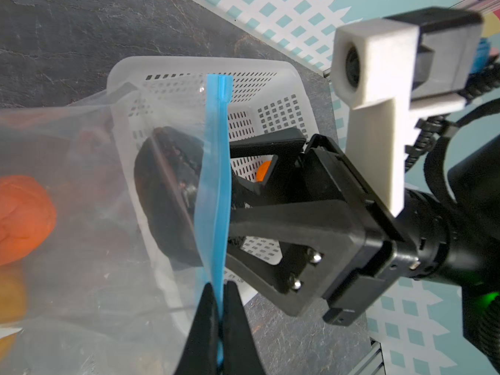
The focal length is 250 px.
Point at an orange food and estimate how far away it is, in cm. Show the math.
Location: (13, 205)
Endpoints: (10, 176), (15, 260)
Span in pixels = sqrt((15 - 10)^2 + (260 - 176)^2) = 84 px
Physical span: about 7.2 cm
Distance = focal length * physical span / span in pixels = 250 * 7.2 / 84 = 21.4 cm
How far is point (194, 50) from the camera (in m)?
0.439
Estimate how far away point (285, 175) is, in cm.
18.0
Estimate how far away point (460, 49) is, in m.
0.099
